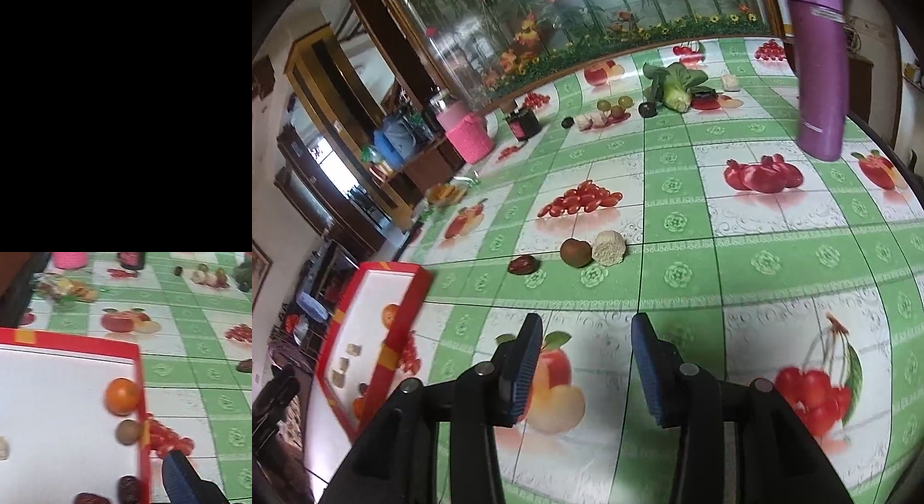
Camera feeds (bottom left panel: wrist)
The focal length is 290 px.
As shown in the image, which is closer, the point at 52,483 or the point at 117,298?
the point at 52,483

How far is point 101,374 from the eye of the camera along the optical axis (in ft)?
1.053

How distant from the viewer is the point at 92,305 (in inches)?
17.87

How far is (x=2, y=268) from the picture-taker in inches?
51.95

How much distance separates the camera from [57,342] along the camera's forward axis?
1.072 feet

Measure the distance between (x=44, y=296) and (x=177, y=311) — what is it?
22.5 centimetres

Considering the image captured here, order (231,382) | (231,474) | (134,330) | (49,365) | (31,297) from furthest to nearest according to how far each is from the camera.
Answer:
1. (31,297)
2. (134,330)
3. (231,382)
4. (49,365)
5. (231,474)

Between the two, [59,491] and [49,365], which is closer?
[59,491]

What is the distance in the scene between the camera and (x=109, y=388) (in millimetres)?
271

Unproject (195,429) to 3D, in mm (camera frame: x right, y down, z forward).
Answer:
(72, 52, 283)

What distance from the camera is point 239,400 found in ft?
1.056

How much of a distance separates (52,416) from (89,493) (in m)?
0.091

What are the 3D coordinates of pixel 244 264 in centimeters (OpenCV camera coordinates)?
(28.8, -26.1, 59.9)

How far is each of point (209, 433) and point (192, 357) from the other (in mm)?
123

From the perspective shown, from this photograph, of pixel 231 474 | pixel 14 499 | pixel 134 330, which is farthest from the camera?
pixel 134 330

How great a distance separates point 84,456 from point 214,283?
1.599 feet

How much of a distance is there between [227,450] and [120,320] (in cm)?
24.7

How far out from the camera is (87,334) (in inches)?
15.34

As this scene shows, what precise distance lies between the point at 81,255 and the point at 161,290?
18.5 cm

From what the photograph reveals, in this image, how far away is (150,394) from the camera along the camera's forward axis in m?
0.317

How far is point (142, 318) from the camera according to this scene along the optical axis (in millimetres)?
434

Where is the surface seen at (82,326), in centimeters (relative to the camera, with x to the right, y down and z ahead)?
(-6.2, -7.5, 40.5)
